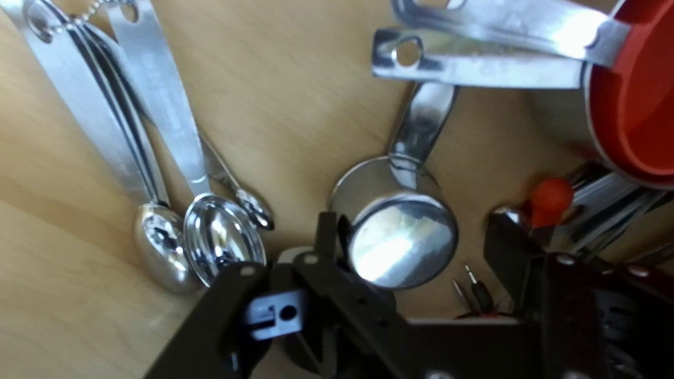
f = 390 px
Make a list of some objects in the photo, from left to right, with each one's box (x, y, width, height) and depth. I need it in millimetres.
1. metal measuring spoon: [71, 26, 131, 268], 168 mm
2. metal measuring spoon: [106, 0, 160, 286], 164 mm
3. metal measuring spoon: [201, 135, 74, 96], 172 mm
4. metal measuring cup: [329, 83, 129, 207], 152 mm
5. black precision screwdriver: [465, 265, 30, 51], 201 mm
6. red measuring cup: [589, 0, 85, 182], 164 mm

